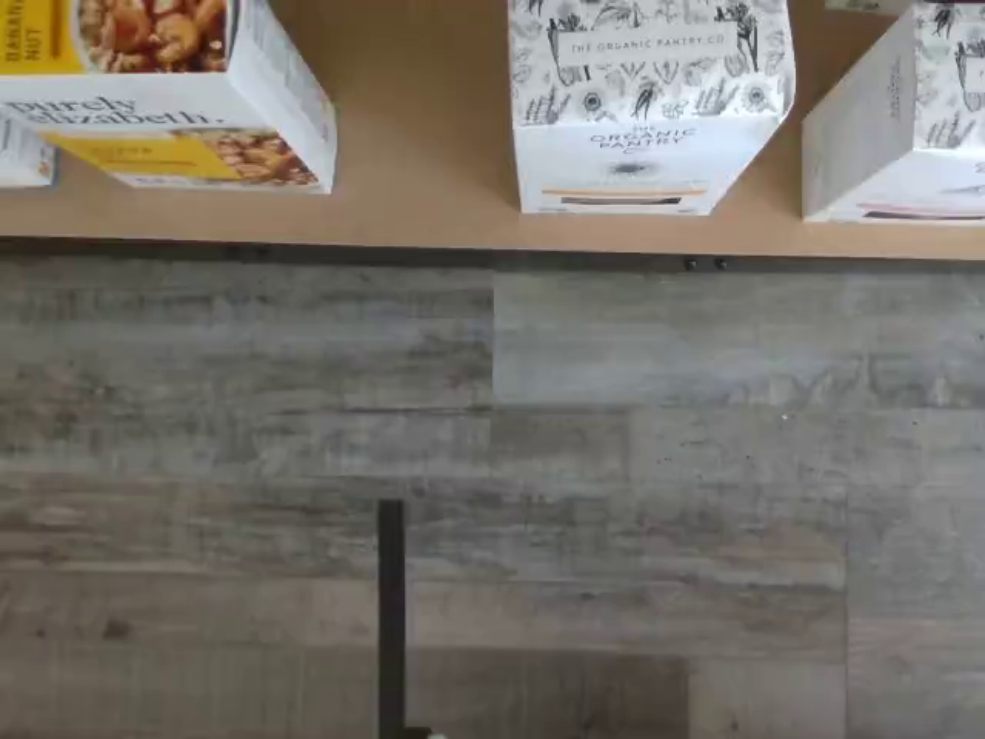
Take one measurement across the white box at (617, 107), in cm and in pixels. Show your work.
Actual span ≈ 12.1 cm
Opposite edges: (513, 107), (788, 107)
Span in the image = 788 − 513 = 275 px
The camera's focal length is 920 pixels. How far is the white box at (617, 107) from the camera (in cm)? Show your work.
Depth = focal length × actual span / span in the image = 920 × 12.1 / 275 = 40.5 cm
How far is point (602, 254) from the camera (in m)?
0.663
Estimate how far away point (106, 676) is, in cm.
66.7
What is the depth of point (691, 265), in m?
0.611
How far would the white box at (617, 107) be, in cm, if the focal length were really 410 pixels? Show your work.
Depth = focal length × actual span / span in the image = 410 × 12.1 / 275 = 18.0 cm
